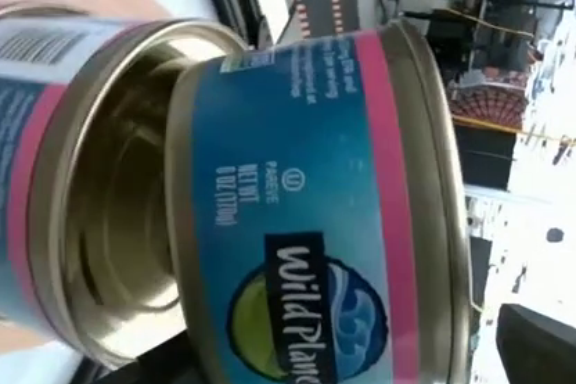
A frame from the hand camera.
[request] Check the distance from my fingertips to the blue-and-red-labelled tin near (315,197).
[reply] Roughly 5.0 cm.
